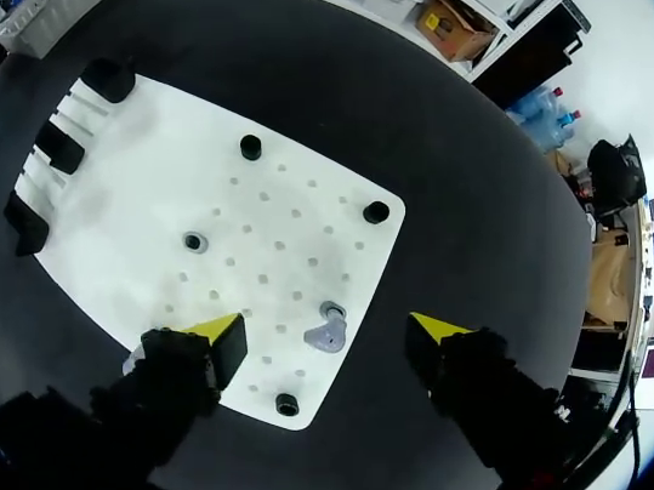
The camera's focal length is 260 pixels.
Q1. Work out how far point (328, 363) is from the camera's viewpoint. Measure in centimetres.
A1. About 13.4 centimetres

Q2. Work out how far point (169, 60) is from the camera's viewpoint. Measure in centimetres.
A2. About 13.4 centimetres

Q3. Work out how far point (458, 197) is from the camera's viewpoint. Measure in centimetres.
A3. About 17.1 centimetres

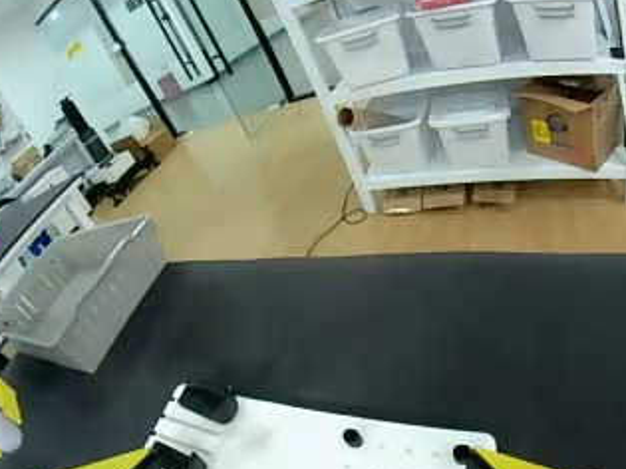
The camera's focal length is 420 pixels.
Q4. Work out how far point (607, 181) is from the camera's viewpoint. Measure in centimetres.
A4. About 144.0 centimetres

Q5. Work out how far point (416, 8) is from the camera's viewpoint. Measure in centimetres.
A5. About 117.7 centimetres

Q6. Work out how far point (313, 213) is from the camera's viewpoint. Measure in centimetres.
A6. About 205.6 centimetres

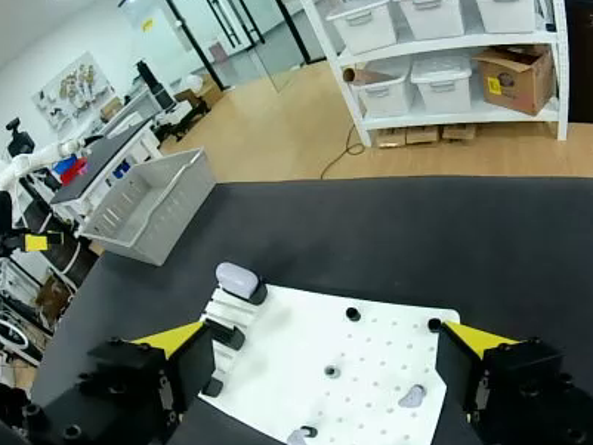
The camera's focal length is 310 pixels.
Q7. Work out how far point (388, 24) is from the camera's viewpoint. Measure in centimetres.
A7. About 115.0 centimetres

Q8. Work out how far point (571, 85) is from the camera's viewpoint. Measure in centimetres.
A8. About 100.5 centimetres

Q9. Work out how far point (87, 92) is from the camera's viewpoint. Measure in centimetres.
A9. About 342.5 centimetres

